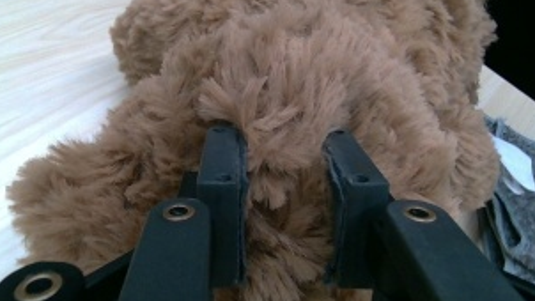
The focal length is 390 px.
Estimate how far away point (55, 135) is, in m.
0.222
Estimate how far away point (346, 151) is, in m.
0.092
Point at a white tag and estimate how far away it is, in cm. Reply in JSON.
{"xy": [518, 174], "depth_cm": 27.3}
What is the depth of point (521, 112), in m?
0.366
